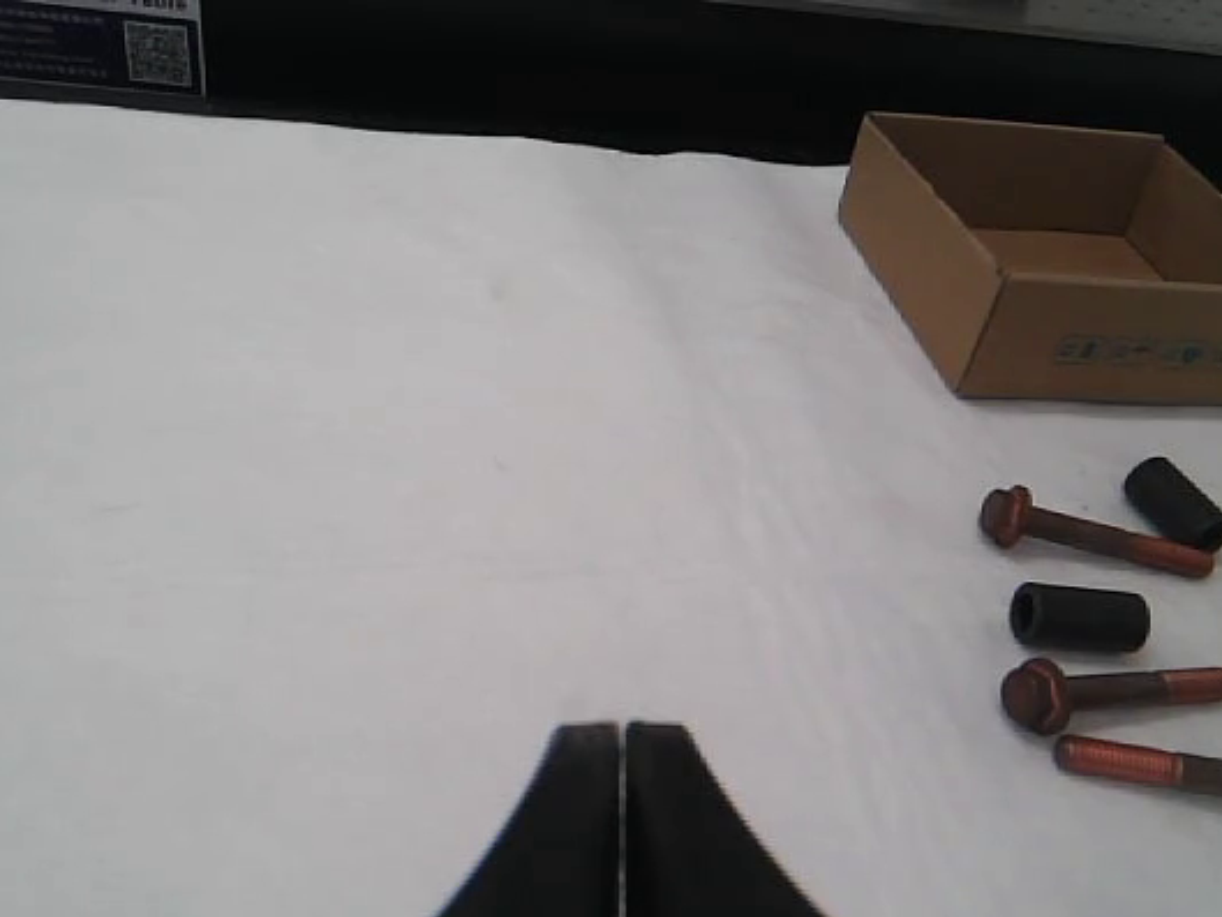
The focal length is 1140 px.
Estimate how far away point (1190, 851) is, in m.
0.289
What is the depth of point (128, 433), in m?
0.362
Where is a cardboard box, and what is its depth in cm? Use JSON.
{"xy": [1031, 306], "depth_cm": 40.7}
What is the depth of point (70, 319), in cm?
40.0
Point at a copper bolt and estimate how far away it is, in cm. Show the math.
Pixel: (1010, 518)
Endpoints: (980, 511), (1179, 543)
Size in the image = sqrt((1179 - 980)^2 + (543 - 511)^2) = 202 px
Actual size: about 6.4 cm
Depth = focal length * actual size / size in the image = 1140 * 6.4 / 202 = 36.1 cm
